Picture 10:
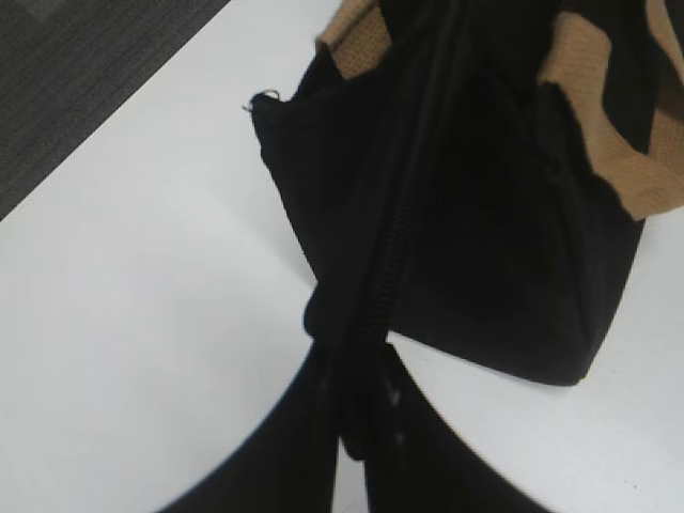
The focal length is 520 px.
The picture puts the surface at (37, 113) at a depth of 122.4 centimetres.
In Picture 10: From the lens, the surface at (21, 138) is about 120.7 centimetres away.
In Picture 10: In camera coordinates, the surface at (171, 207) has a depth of 35.4 centimetres.
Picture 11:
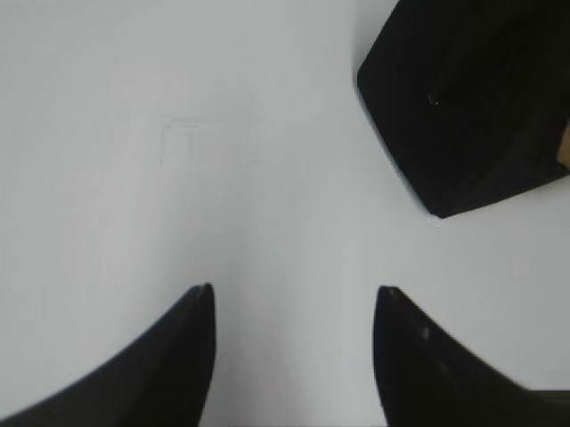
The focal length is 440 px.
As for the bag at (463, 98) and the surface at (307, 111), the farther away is the surface at (307, 111).
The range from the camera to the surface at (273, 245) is 33.4 centimetres.
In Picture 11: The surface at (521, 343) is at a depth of 30.8 centimetres.
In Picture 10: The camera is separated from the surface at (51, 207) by 38.0 centimetres.
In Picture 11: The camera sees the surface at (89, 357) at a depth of 30.7 centimetres.
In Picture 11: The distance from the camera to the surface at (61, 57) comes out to 39.2 centimetres.
